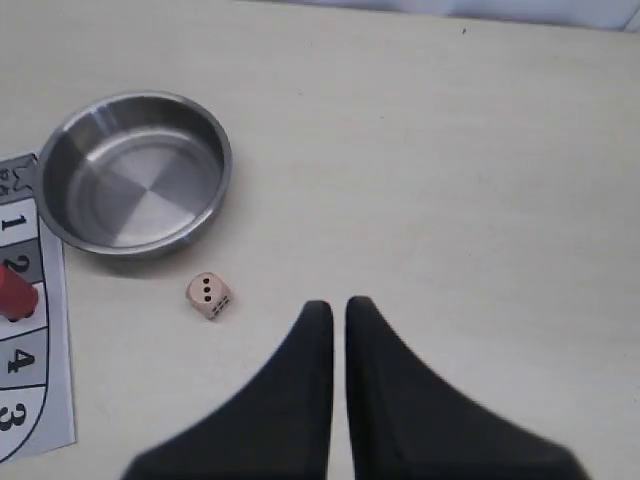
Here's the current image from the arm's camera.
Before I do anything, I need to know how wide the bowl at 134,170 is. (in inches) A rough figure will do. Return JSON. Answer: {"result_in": 7}
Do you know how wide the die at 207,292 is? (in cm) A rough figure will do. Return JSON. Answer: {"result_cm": 4}
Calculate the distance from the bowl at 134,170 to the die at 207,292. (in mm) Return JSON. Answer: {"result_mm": 166}
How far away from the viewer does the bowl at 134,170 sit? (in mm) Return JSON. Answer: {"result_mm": 508}
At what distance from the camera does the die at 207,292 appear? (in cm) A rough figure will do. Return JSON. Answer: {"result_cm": 43}
